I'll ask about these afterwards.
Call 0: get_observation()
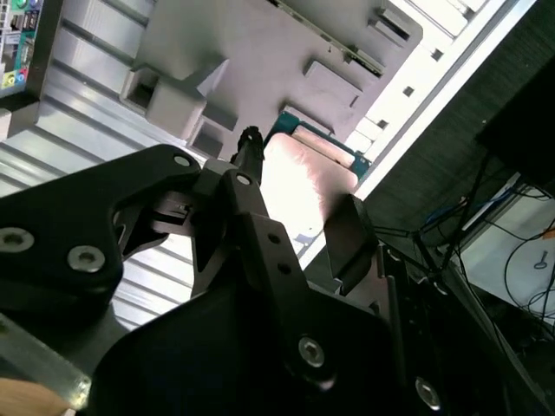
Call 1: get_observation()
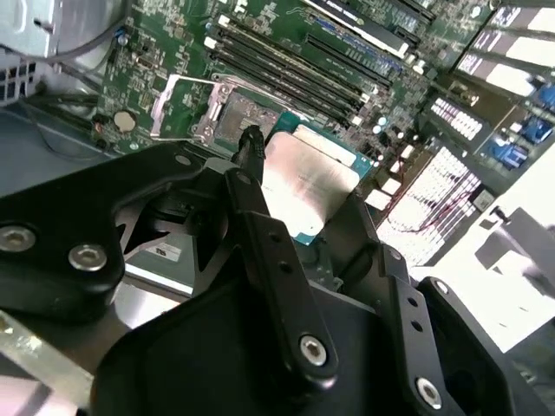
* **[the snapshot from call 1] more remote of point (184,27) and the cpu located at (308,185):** point (184,27)
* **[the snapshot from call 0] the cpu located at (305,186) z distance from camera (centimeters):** 15.0
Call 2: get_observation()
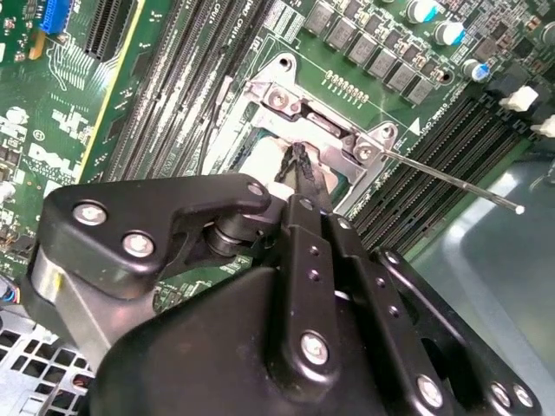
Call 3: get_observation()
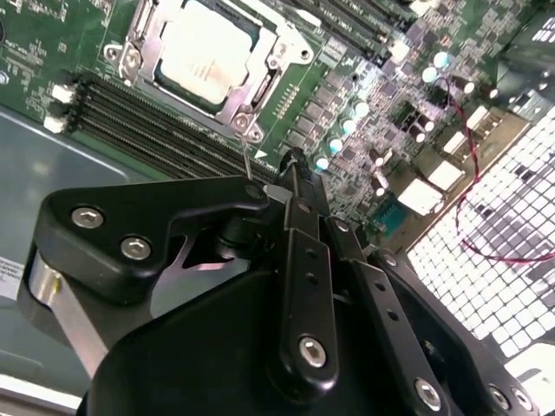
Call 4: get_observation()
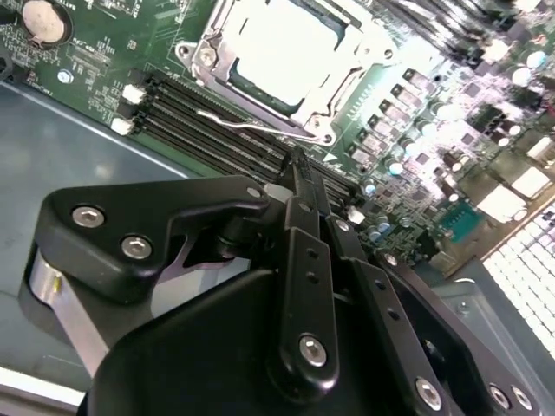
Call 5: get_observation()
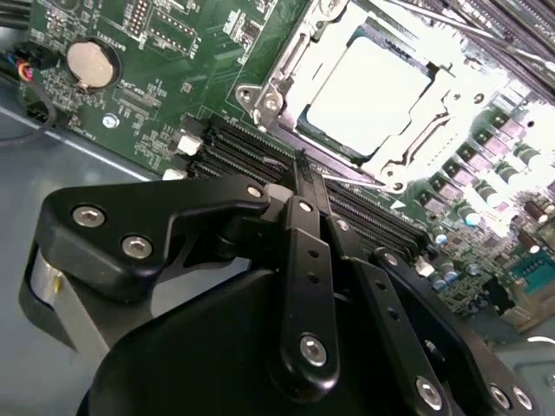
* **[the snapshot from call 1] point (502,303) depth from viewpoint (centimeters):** 49.6
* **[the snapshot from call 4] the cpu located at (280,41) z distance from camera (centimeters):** 17.5
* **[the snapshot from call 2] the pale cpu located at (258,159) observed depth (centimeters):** 15.9
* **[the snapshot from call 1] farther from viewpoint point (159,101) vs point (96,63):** point (96,63)
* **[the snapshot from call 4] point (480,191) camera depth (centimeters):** 20.5
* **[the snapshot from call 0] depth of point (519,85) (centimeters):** 112.6
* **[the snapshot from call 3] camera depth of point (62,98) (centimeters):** 19.0
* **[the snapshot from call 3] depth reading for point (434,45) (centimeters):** 19.3
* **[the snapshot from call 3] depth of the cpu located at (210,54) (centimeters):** 18.9
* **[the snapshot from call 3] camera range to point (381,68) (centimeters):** 18.2
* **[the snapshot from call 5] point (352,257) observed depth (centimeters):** 10.7
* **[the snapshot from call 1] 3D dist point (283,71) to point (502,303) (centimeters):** 45.6
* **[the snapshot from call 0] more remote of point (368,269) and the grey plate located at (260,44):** grey plate located at (260,44)
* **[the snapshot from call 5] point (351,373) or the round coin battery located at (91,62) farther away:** round coin battery located at (91,62)
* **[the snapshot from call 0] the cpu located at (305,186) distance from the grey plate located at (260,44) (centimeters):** 21.6
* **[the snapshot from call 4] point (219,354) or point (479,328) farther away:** point (479,328)
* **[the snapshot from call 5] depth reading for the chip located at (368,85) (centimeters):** 15.2
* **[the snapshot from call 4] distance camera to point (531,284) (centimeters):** 17.9
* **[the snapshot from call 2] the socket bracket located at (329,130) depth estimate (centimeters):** 15.5
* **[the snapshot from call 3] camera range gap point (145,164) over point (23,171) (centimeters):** 4.6
